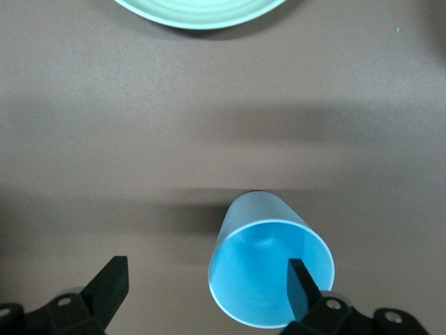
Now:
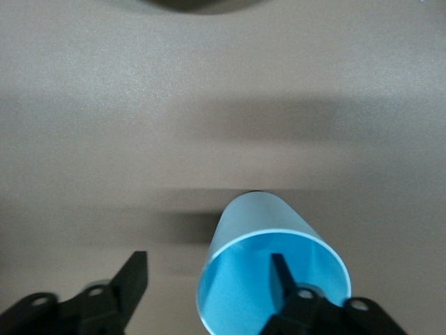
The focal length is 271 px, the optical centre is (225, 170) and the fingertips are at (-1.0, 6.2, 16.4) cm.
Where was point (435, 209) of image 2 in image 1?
[414, 207]
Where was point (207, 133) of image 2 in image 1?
[214, 140]
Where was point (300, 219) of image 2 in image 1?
[296, 215]
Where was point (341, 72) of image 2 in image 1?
[331, 89]
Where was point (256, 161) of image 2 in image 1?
[257, 164]
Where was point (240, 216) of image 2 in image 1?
[243, 211]
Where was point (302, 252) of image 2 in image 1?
[296, 242]
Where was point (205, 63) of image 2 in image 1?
[214, 81]
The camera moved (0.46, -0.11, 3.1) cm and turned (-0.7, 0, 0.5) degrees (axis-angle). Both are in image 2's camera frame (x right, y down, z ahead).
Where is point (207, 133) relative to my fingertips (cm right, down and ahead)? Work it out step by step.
In image 1: (214, 140)
Lens distortion: small
With the camera's turn undone = (214, 140) rotated by (0.7, 0, -0.5) degrees = (214, 137)
Shift in x = 214 - 207 = 7 px, too small to triangulate
Depth by eye ~ 19.5 cm
Right of the camera = (x - centre x) * depth / focal length = (207 - 225) * 19.5 / 271 = -1.3 cm
Down from the camera = (y - centre y) * depth / focal length = (133 - 170) * 19.5 / 271 = -2.7 cm
Offset = (right, down, depth) - fingertips = (-1.3, -2.7, 19.5) - (-1.0, 6.2, 16.4) = (-0.3, -8.9, 3.1) cm
Between the fingers? no
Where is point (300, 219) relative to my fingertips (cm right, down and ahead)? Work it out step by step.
In image 1: (296, 215)
Lens distortion: small
With the camera's turn undone = (296, 215) rotated by (0.7, 0, -0.5) degrees = (296, 211)
Shift in y = 211 - 219 = -8 px, too small to triangulate
Depth by eye ~ 16.5 cm
Right of the camera = (x - centre x) * depth / focal length = (300 - 225) * 16.5 / 271 = 4.6 cm
Down from the camera = (y - centre y) * depth / focal length = (219 - 170) * 16.5 / 271 = 3.0 cm
Offset = (right, down, depth) - fingertips = (4.6, 3.0, 16.5) - (-1.0, 6.2, 16.4) = (5.6, -3.2, 0.1) cm
Between the fingers? no
